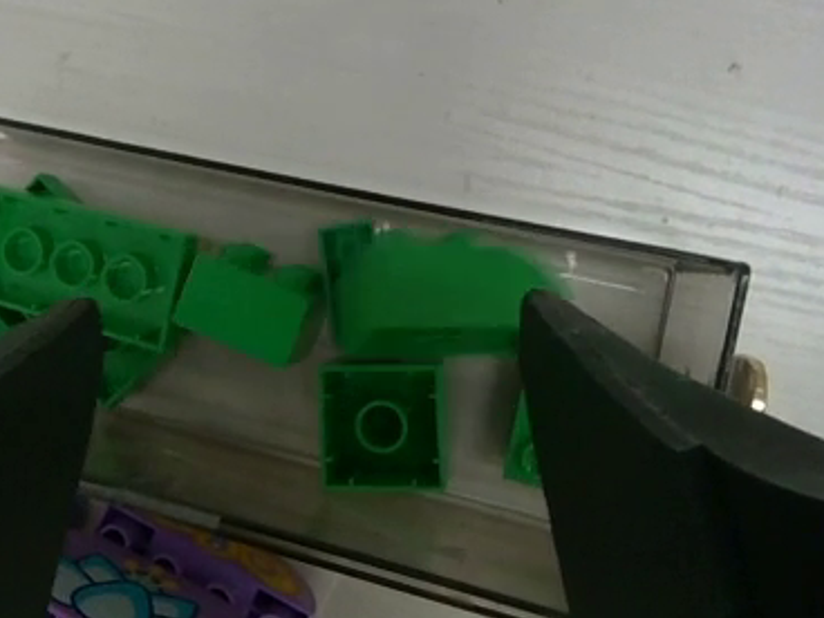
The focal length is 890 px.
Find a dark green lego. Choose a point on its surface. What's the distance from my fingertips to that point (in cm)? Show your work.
Where the fingertips would meet: pixel (309, 313), depth ≈ 14.9 cm
Dark green lego: pixel (384, 410), depth ≈ 22.4 cm
Ahead = object depth − fingertip depth = 22.4 − 14.9 = 7.5 cm
Right of the fingertips ≈ 1.6 cm
Down from the fingertips ≈ 3.4 cm
Distance = √(ahead² + right² + down²) = √(7.5² + 1.6² + 3.4²) = 8.4 cm
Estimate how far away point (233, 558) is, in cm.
22.8
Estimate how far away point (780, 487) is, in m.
0.07
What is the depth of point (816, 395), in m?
0.23
